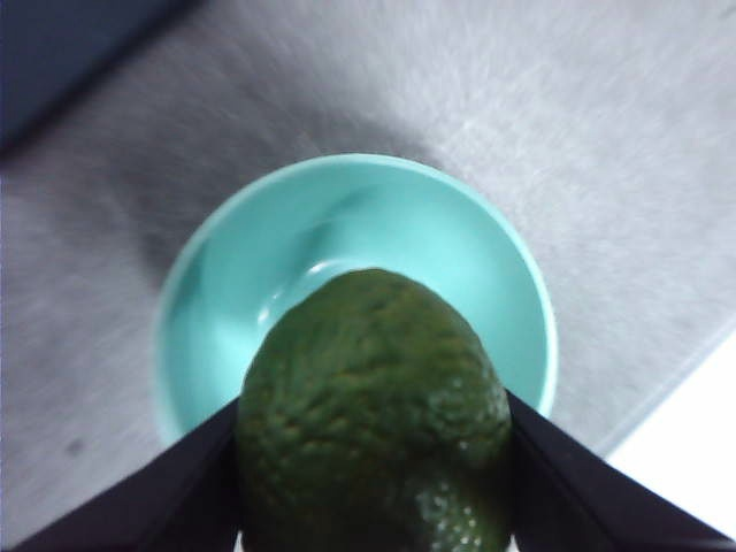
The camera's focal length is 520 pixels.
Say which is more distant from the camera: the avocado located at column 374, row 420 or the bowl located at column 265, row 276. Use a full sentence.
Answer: Of the avocado located at column 374, row 420 and the bowl located at column 265, row 276, the one sitting further away is the bowl.
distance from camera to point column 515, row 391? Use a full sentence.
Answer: The range from the camera to point column 515, row 391 is 17.6 centimetres.
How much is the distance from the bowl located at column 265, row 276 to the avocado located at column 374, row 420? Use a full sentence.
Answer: The segment joining the bowl located at column 265, row 276 and the avocado located at column 374, row 420 has a length of 12.3 centimetres.
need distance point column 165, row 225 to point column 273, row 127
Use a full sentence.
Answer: The estimated distance from point column 273, row 127 to point column 165, row 225 is 5.7 centimetres.
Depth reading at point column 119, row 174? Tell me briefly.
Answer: The camera depth at point column 119, row 174 is 20.2 centimetres.
